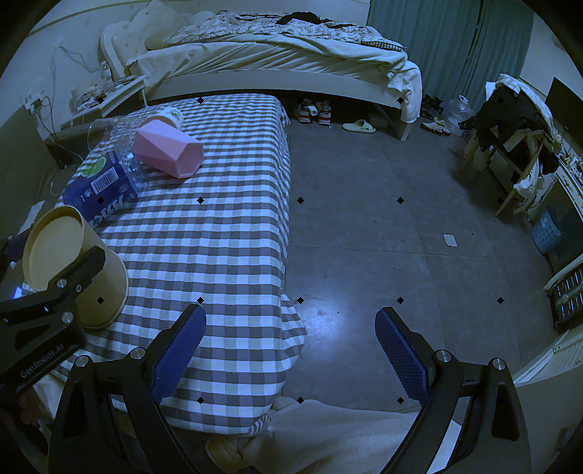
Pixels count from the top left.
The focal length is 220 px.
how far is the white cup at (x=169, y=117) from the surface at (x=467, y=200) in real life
158.2 cm or so.
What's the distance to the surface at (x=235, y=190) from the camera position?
Its depth is about 25.0 cm.
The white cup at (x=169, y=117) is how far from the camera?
The depth is 24.9 cm.
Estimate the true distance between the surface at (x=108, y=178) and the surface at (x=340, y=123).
My estimate is 157.1 cm.
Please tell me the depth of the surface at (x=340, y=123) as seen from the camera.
Depth: 141.6 cm.
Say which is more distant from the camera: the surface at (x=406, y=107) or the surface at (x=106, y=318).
That would be the surface at (x=406, y=107).
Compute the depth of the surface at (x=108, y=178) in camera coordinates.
Roughly 18.1 cm.
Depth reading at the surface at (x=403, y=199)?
It's 103.1 cm away.
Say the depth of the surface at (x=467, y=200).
About 111.3 cm.
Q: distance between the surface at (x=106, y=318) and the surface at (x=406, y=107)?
Roughly 166.2 cm in a straight line.
